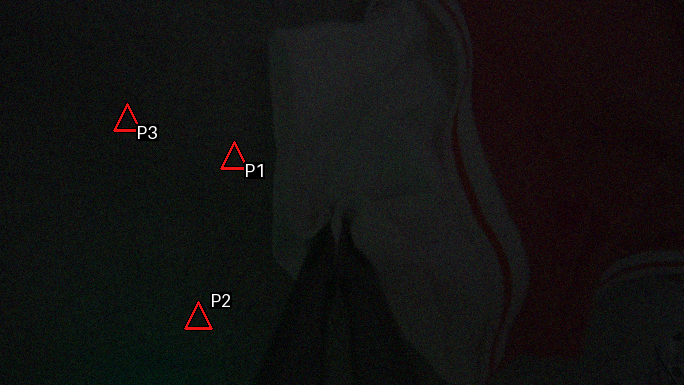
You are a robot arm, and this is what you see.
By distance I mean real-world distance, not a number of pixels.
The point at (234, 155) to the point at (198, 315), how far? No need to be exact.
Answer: 5 cm
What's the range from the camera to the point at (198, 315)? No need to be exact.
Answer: 8 cm
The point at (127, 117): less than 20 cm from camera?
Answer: yes
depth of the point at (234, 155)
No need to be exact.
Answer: 8 cm
